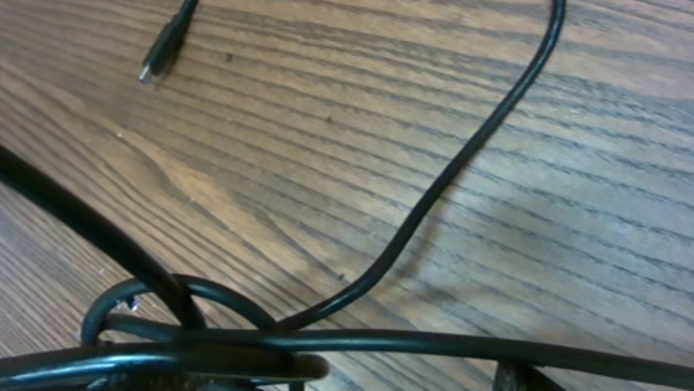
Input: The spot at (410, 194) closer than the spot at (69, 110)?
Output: yes
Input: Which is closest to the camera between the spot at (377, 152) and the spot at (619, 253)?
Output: the spot at (619, 253)
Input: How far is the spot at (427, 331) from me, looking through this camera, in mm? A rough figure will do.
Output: 171 millimeters
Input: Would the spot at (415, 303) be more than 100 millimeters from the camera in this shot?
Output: yes
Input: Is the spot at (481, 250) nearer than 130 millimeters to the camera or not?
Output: no
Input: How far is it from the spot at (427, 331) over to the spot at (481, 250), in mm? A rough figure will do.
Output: 35 millimeters
